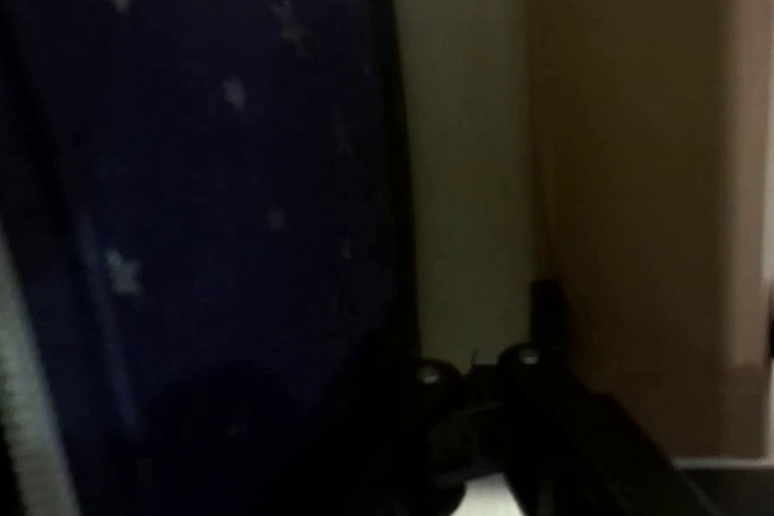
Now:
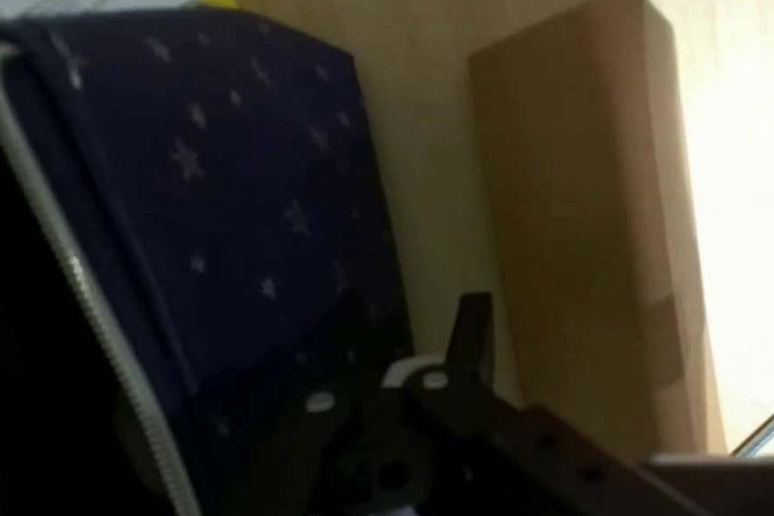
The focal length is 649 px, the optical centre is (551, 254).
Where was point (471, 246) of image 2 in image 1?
[494, 166]
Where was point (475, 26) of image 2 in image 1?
out of view
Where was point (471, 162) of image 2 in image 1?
[511, 55]
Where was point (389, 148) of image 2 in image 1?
[405, 18]
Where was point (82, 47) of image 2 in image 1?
out of view
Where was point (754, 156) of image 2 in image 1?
out of view
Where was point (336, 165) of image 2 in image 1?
[342, 4]
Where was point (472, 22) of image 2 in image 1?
out of view
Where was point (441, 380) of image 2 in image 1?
on the gripper
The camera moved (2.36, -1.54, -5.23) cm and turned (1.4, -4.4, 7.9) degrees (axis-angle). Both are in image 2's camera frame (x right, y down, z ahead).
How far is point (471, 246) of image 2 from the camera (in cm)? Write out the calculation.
Same point in image 1: (494, 166)
Lens distortion: small
With the camera's turn undone = (494, 166) rotated by (-1.4, 4.4, -7.9) degrees = (534, 188)
Parallax in x = 534 − 471 = 63 px
Pixels from centre = 534 − 551 = -17 px
Depth = (focal length × move right − pixels from centre × move ahead) ÷ parallax = (649 × 2.36 − (-17) × (-5.23)) ÷ 63 = (1531.64 − 88.91) ÷ 63 = 1442.73 ÷ 63 = 22.9 cm
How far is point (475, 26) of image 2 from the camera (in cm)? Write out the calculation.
Same point in image 1: out of view, so can't triangulate
Depth ≈ 22.2 cm
